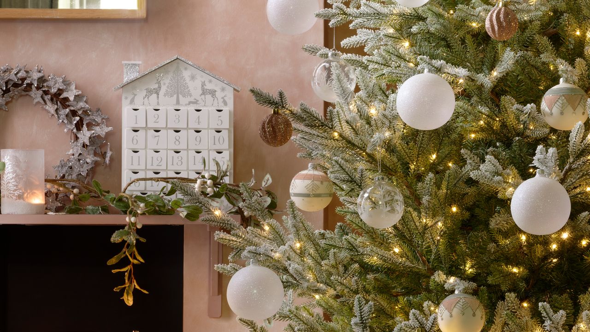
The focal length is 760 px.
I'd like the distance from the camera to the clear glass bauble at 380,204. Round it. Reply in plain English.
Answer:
Close to 1.3 m.
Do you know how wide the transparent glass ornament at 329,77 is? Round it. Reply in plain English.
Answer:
My estimate is 0.1 m.
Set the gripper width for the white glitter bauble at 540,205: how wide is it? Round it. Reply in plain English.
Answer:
Probably around 0.1 m.
